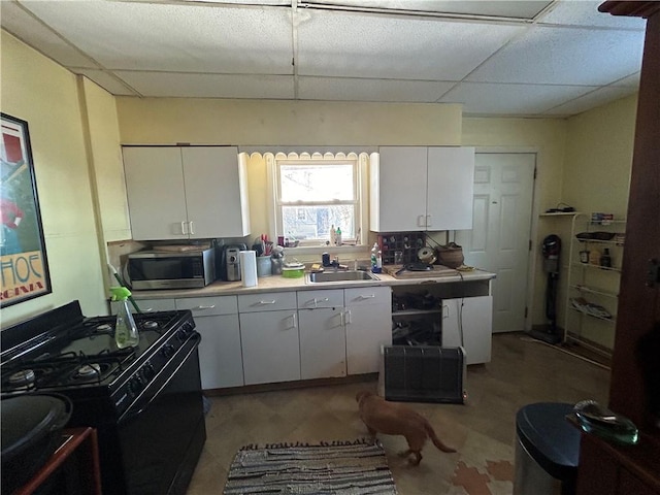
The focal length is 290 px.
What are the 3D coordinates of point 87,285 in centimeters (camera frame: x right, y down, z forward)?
(-166, 26, 195)

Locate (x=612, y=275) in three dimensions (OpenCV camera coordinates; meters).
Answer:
(2.77, 0.28, 2.80)

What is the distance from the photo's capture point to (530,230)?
3301 millimetres

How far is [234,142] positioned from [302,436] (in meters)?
2.35

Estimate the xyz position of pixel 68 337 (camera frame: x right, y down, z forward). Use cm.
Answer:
(-141, 49, 154)

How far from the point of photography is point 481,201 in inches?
126

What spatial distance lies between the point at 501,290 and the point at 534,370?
96 cm

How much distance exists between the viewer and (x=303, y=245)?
3.00m

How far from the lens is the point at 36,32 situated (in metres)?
1.48

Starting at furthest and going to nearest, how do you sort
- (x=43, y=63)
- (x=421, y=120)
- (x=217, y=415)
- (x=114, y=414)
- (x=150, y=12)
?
1. (x=421, y=120)
2. (x=217, y=415)
3. (x=43, y=63)
4. (x=150, y=12)
5. (x=114, y=414)

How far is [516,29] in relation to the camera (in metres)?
1.54

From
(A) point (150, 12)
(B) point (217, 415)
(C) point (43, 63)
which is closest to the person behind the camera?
(A) point (150, 12)

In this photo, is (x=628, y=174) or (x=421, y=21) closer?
(x=421, y=21)

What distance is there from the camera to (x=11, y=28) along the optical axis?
1.43 metres

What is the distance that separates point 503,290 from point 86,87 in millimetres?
4303

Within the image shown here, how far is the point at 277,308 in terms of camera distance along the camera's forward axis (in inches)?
92.7

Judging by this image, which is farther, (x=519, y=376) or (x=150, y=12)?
(x=519, y=376)

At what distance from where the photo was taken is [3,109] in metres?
1.40

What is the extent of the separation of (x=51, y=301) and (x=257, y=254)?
1.44 m

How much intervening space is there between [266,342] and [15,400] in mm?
1575

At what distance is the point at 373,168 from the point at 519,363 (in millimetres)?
2386

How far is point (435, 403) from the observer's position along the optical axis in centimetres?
226
